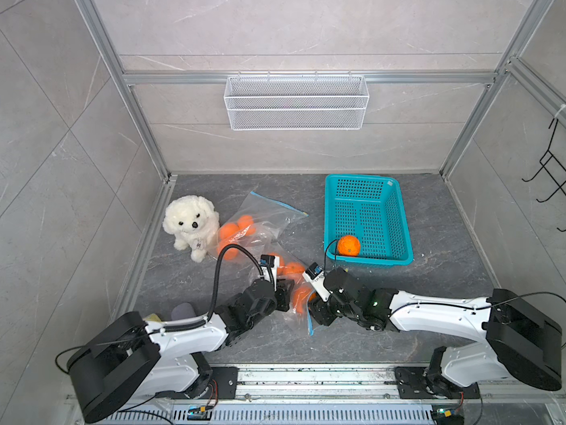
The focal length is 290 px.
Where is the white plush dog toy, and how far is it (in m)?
(194, 221), 0.861 m
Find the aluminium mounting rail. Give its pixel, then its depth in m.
(359, 384), 0.762 m
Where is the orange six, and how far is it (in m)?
(243, 221), 1.006 m
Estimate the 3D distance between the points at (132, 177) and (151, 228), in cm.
20.6
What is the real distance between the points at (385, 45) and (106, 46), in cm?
81.3
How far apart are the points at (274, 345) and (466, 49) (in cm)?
103.4
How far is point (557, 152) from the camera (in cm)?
76.2
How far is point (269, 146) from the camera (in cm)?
116.8
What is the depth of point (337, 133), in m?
1.118
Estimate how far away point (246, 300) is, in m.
0.647
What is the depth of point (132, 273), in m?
1.005
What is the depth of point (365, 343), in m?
0.815
